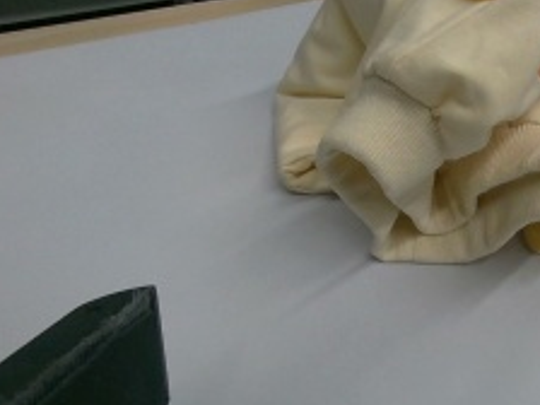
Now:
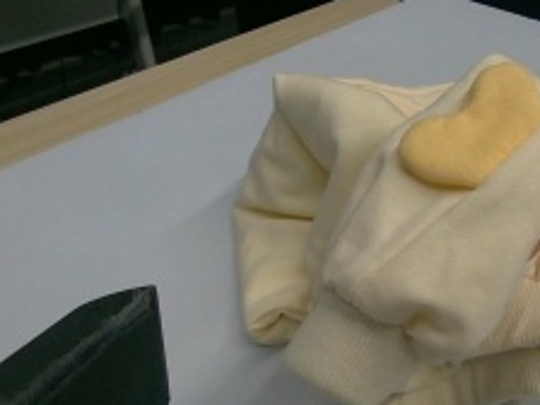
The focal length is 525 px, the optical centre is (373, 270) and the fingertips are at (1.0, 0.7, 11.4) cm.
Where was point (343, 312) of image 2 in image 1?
[381, 93]
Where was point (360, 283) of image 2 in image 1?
[399, 59]
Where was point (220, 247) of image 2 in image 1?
[259, 123]
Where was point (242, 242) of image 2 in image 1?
[281, 115]
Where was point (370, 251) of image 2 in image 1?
[410, 40]
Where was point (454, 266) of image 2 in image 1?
[483, 48]
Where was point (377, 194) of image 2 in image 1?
[419, 2]
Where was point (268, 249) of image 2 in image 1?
[305, 118]
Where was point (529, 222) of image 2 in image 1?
out of view
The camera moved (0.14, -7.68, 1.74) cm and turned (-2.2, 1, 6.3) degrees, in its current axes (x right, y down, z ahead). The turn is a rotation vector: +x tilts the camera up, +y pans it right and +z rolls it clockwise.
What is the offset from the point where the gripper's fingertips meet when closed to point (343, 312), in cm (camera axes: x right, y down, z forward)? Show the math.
Match in image 1: (381, 93)
Lens distortion: small
Corrected for the turn = (381, 93) rotated by (2.2, -1, -6.3) degrees = (351, 71)
Shift in y = 71 - 312 = -241 px
Pixels from centre = 71 - 270 = -199 px
Depth = (focal length * move down - pixels from centre * move ahead) / shift = (525 * (-7.68) - (-199) * 1.74) / (-241) = (-4032 - (-346.26)) / (-241) = -3685.74 / (-241) = 15.3 cm
Right of the camera = (x - centre x) * depth / focal length = (343 - 373) * 15.3 / 525 = -0.9 cm
Down from the camera = (y - centre y) * depth / focal length = (312 - 270) * 15.3 / 525 = 1.2 cm
Offset = (right, down, depth) - fingertips = (-0.9, 1.2, 15.3) - (1.0, 0.7, 11.4) = (-1.9, 0.5, 3.9) cm
Between the fingers? no
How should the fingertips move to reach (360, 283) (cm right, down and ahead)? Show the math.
Match in image 1: (399, 59)
Lens distortion: small
Corrected for the turn = (399, 59) rotated by (2.2, -1, -6.3) degrees = (365, 34)
Shift in y = 34 - 283 = -249 px
Pixels from centre = 34 - 270 = -236 px
Depth = (focal length * move down - pixels from centre * move ahead) / shift = (525 * (-7.68) - (-236) * 1.74) / (-249) = (-4032 - (-410.64)) / (-249) = -3621.36 / (-249) = 14.5 cm
Right of the camera = (x - centre x) * depth / focal length = (360 - 373) * 14.5 / 525 = -0.4 cm
Down from the camera = (y - centre y) * depth / focal length = (283 - 270) * 14.5 / 525 = 0.4 cm
Offset = (right, down, depth) - fingertips = (-0.4, 0.4, 14.5) - (1.0, 0.7, 11.4) = (-1.4, -0.3, 3.1) cm
Between the fingers? no
